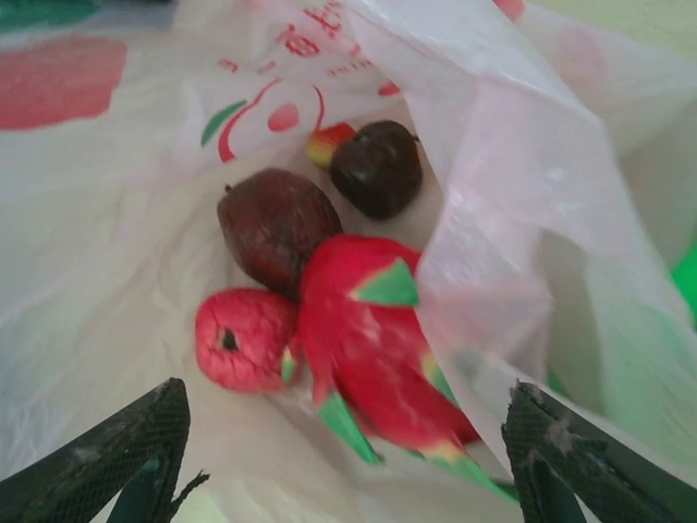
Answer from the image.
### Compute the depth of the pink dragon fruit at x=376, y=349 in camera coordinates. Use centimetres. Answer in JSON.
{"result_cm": 18.0}

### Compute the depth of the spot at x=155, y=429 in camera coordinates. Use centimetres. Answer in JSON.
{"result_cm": 8.1}

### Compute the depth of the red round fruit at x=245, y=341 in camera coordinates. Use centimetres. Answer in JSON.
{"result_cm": 23.3}

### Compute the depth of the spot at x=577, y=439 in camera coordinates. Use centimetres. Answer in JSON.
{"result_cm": 6.9}

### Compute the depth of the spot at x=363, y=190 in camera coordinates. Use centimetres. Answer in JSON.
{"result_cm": 26.6}

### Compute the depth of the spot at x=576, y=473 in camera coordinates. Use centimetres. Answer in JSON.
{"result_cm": 6.9}

